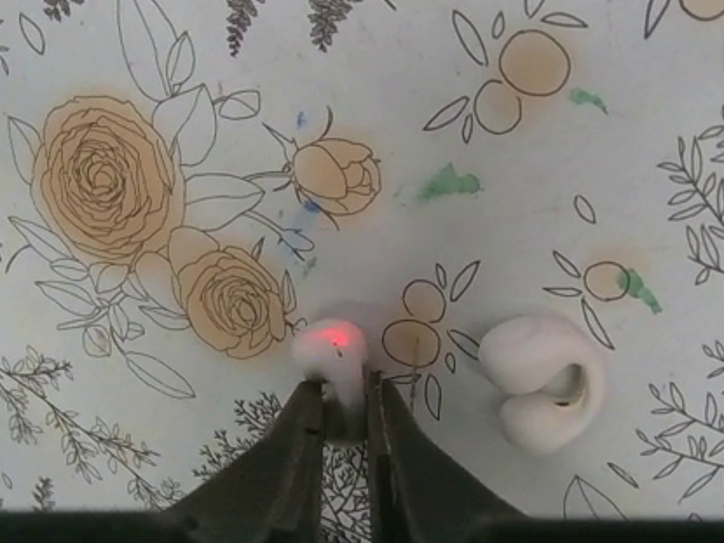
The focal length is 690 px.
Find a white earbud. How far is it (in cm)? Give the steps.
Position in the image: (525, 351)
Opposite edges: (526, 316), (570, 441)
Apparent span = sqrt((570 - 526)**2 + (441 - 316)**2) = 133 px
True span ~ 2.9 cm
Depth = focal length * true span / apparent span = 690 * 2.9 / 133 = 15.0 cm
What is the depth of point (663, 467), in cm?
14.0
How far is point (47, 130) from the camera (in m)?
0.159
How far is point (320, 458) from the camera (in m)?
0.098
